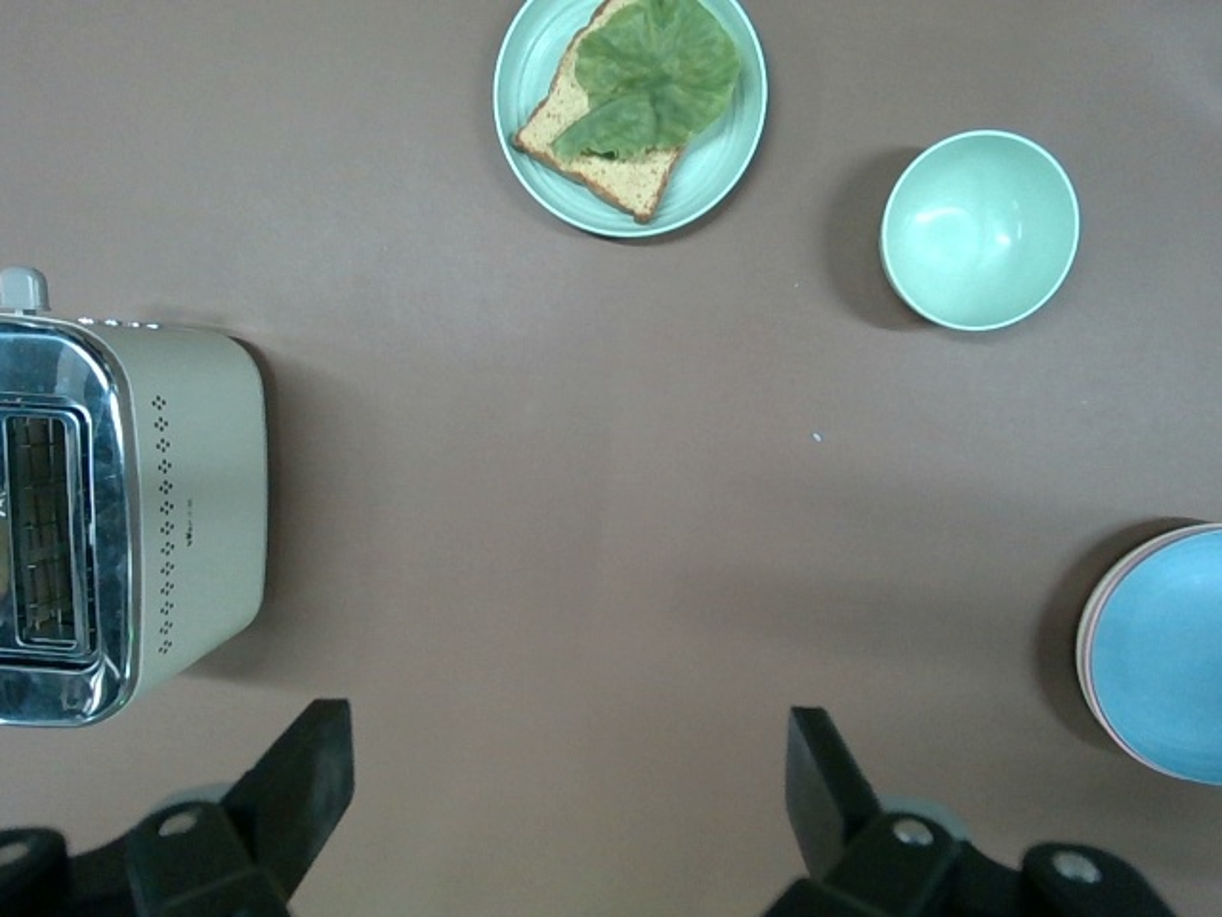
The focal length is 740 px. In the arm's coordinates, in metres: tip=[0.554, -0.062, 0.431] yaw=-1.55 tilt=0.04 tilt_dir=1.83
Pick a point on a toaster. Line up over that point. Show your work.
Toaster: pixel (134, 425)
Spot straight below the gripper: (624, 492)
Error right in the image: about -0.286 m
Error up in the image: about 0.065 m
Image right, in the arm's axes = (cos(yaw), sin(yaw)) = (cos(-1.55), sin(-1.55)) = (0.021, -1.000)
Image up, in the arm's axes = (-sin(yaw), cos(yaw)) = (1.000, 0.021)
Move = error right * image right + error up * image up = -0.286 * (0.021, -1.000) + 0.065 * (1.000, 0.021) = (0.059, 0.287) m
New position = tip + move = (0.554, -0.062) + (0.059, 0.287) = (0.613, 0.225) m
Distance to move = sqrt(0.059^2 + 0.287^2) = 0.293 m
Lined up before moving (within 0.02 m)? 0.293 >= 0.02, so no
